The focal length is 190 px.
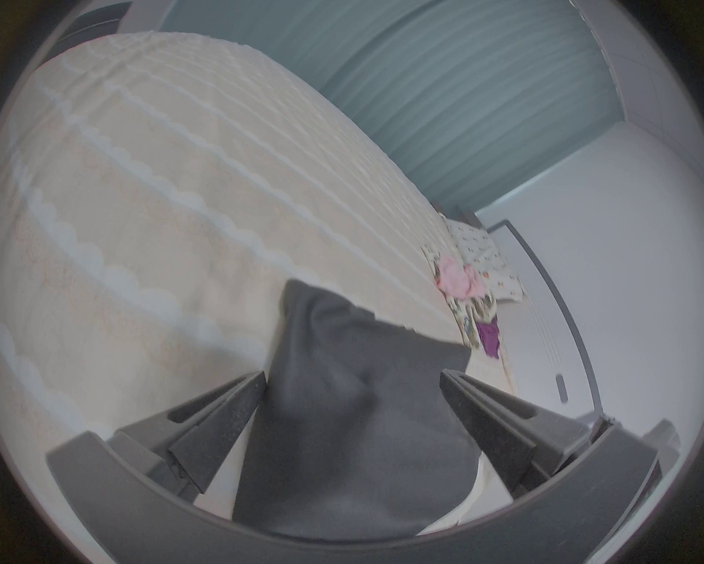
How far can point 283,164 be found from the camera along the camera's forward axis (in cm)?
21.6

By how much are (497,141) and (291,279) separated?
1.832 meters

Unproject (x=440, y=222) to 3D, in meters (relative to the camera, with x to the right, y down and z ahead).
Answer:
(0.554, -0.368, 1.083)

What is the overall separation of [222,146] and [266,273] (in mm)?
158

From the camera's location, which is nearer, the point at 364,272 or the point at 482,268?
the point at 364,272

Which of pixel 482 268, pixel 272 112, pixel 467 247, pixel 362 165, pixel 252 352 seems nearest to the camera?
pixel 252 352

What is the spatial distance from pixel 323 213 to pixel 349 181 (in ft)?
0.516

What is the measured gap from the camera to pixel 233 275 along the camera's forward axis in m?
0.120

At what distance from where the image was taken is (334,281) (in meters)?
0.191

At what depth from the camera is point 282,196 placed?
18.9cm

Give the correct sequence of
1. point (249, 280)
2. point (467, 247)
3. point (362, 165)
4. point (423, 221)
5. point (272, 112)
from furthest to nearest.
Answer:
point (467, 247) > point (423, 221) > point (362, 165) > point (272, 112) > point (249, 280)

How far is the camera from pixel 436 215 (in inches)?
43.58

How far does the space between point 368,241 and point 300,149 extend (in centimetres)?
18.8

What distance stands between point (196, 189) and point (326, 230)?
0.458 ft

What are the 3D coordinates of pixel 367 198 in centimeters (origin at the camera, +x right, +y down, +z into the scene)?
(3.4, -16.8, 36.4)

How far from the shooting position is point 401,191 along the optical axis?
686mm

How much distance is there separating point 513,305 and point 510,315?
70 millimetres

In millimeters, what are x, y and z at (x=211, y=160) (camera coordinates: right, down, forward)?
(-134, -117, 137)

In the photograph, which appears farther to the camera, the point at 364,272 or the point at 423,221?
the point at 423,221

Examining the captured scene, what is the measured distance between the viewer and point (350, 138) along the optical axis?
0.559 meters

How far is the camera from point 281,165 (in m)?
0.212

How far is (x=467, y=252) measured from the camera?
1024 millimetres
